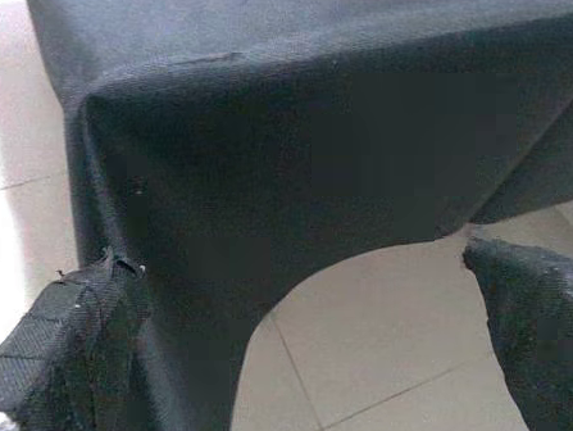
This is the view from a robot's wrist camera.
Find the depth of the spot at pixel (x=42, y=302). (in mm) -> Its depth is about 78 millimetres.
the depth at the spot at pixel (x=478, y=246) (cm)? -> 10.4 centimetres, roughly.
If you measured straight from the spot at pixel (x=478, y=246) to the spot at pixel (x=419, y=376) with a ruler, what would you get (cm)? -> They're about 79.9 centimetres apart.
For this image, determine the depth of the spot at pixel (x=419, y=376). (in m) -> Approximately 0.842 metres.
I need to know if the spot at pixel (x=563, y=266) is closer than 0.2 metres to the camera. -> yes
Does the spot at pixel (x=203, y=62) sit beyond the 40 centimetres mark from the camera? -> no
